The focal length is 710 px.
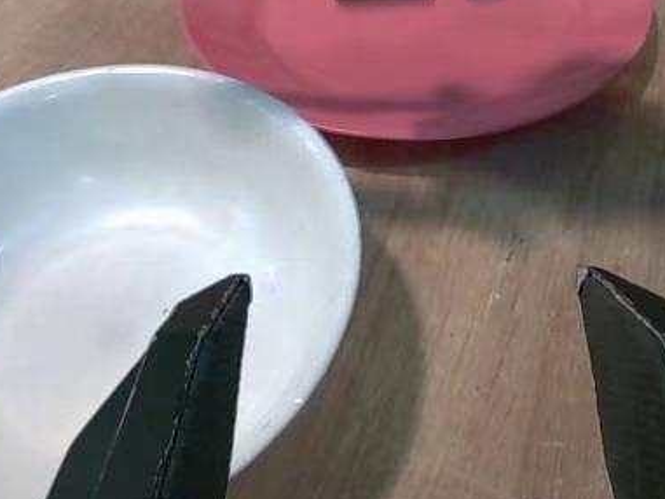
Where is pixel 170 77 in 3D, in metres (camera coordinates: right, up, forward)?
(-0.054, 0.058, 0.236)

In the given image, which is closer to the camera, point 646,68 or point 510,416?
point 510,416

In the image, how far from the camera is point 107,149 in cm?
24.3

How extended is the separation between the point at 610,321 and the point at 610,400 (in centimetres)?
1.1

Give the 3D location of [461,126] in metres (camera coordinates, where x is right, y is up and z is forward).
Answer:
(0.049, 0.047, 0.269)

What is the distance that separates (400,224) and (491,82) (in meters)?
0.080

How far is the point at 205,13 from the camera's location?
0.323 metres

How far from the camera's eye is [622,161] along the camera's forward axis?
26.5 centimetres

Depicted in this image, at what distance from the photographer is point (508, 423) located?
0.205 metres

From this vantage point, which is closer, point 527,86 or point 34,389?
point 34,389

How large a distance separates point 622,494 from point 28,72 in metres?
0.310

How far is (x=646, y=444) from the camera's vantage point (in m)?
0.085

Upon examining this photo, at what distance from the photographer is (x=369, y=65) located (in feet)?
0.985

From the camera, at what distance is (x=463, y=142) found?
0.901 ft

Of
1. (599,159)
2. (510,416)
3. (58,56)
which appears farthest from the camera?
(58,56)

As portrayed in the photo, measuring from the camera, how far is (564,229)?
0.808ft

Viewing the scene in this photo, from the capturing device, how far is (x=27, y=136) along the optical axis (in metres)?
0.235

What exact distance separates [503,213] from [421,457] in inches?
3.73

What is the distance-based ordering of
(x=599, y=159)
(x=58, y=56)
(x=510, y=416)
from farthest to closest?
1. (x=58, y=56)
2. (x=599, y=159)
3. (x=510, y=416)

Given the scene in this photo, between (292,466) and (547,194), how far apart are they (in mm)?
132

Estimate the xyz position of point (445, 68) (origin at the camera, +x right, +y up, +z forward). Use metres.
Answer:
(0.048, 0.076, 0.295)

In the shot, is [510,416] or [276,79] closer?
[510,416]

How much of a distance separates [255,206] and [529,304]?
0.094 m
